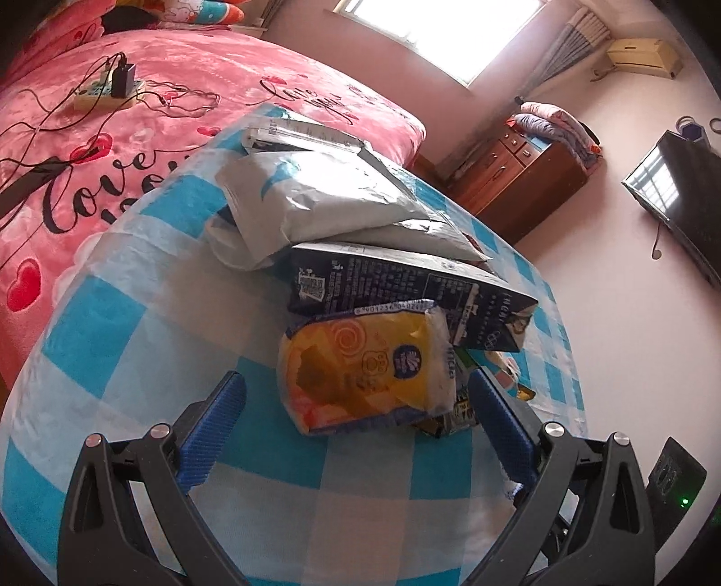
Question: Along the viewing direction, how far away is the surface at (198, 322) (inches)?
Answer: I'd estimate 5.0in.

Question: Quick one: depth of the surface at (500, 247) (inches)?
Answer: 16.5in, roughly.

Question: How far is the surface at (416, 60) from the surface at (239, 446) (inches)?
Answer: I get 103.6in.

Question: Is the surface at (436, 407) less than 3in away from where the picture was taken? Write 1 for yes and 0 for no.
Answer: 0

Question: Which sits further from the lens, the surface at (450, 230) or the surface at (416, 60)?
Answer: I'd go with the surface at (416, 60).

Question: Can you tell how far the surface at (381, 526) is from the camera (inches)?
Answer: 4.4in, roughly.

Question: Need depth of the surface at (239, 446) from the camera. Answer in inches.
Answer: The depth is 4.2in.

